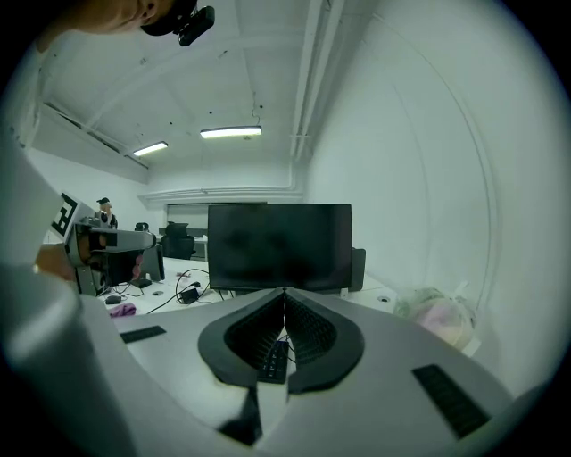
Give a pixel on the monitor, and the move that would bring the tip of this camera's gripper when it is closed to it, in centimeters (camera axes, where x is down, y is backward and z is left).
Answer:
(278, 245), offset (2.6, -42.2, 2.0)

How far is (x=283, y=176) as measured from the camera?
3.441 metres

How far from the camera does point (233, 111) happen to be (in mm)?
2140

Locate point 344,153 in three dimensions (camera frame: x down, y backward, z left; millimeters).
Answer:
(-814, -1330, -659)

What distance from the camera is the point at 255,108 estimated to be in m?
2.128

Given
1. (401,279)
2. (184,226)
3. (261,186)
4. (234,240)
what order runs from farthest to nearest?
(261,186) > (184,226) > (401,279) > (234,240)

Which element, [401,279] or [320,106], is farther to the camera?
[320,106]

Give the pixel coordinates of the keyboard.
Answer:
(272,358)

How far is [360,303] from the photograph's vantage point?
559mm

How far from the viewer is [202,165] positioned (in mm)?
3396

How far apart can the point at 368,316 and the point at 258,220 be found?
0.497 m

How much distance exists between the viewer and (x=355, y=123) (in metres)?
1.020

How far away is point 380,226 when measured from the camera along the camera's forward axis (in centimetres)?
83.8

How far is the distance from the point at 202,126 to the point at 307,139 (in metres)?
2.464

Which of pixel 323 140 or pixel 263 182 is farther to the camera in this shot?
pixel 263 182

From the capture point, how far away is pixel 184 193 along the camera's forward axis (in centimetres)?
338.9

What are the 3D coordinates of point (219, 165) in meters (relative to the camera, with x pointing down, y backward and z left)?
(-1.707, -3.403, 1.883)

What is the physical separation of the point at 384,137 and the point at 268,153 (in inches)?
127.36

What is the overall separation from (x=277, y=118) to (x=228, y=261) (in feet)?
10.026
